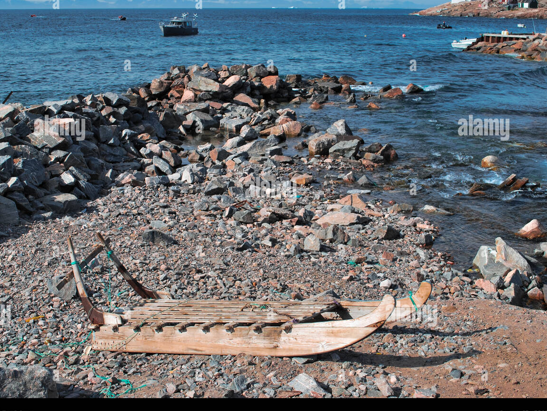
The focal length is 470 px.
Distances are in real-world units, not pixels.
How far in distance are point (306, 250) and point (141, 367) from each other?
4209 mm

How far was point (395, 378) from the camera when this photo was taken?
17.4ft

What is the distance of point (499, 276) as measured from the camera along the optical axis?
27.3 feet

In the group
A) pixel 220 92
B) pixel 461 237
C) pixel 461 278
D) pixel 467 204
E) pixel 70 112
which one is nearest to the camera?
pixel 461 278

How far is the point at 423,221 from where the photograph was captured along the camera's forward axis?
10843 mm

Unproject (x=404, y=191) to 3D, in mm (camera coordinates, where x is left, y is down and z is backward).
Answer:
(-3685, -381, -13254)

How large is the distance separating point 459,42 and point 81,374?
6389cm

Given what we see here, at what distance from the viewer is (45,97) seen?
26.3 meters

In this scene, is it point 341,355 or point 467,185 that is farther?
point 467,185

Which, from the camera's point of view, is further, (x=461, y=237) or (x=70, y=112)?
(x=70, y=112)

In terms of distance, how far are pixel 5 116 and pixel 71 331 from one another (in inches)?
391

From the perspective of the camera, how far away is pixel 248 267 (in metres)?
8.02

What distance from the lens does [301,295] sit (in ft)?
23.6

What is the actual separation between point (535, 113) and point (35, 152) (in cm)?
2198

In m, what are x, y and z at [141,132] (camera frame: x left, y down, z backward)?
(5.06, -2.79, -17.98)

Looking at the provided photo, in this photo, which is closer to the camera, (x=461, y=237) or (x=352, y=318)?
(x=352, y=318)

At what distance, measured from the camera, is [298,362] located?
553 centimetres

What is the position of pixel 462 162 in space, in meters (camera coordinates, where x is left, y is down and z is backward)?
(-6.32, -1.42, -15.74)

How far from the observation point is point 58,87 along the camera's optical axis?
95.3 feet

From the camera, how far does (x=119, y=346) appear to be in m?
5.67

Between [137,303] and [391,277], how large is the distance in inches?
168

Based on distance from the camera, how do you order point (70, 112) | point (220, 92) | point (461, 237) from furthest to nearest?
point (220, 92)
point (70, 112)
point (461, 237)

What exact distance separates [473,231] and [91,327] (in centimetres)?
845
